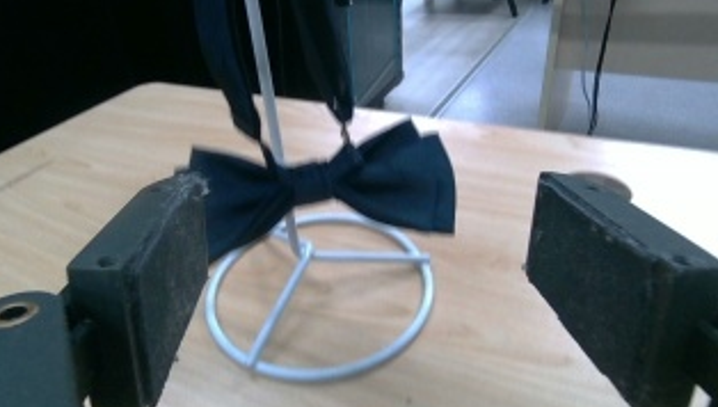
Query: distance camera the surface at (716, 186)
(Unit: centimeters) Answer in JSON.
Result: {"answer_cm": 36.5}
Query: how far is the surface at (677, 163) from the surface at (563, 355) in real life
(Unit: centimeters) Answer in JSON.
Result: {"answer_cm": 22.4}
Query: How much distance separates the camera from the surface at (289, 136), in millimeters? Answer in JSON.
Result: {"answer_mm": 477}
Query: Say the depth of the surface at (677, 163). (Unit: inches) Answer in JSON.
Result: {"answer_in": 15.5}
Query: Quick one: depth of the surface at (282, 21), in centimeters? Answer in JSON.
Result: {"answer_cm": 136.0}
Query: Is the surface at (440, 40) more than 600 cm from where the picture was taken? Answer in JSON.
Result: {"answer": false}
